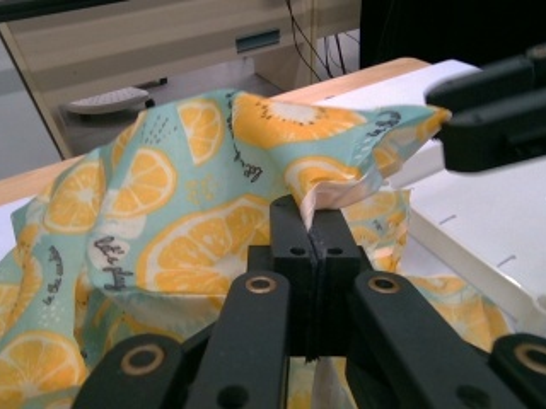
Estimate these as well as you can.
Question: Work out which of the spot at [355, 46] and the cloth near [157, 196] is closer to the camera.
Answer: cloth near [157, 196]

Question: Work out which of the spot at [541, 51] and the spot at [507, 149] is closer to the camera.
Answer: spot at [507, 149]

Question: Work out which of the spot at [314, 195] and the spot at [156, 94] is closer to the camera.
Answer: spot at [314, 195]

Question: Work out which of the spot at [290, 80] and the spot at [74, 23] is closer to the camera.
Answer: spot at [74, 23]

